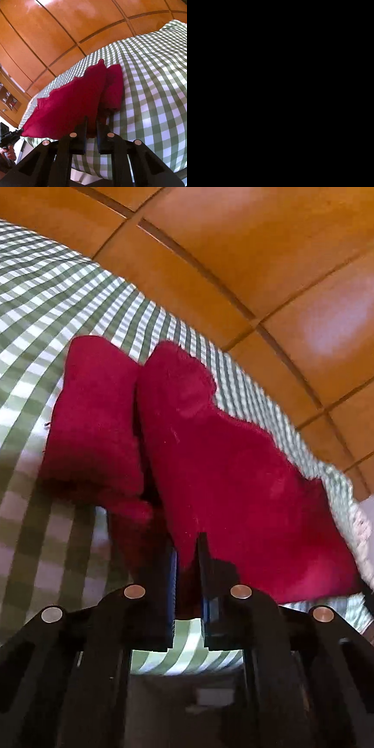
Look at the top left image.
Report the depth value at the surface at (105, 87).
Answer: The camera is 198 millimetres from the surface at (105, 87).
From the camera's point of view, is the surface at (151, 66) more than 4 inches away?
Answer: yes
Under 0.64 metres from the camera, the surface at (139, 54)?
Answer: yes
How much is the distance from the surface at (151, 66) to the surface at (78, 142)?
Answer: About 245 millimetres.
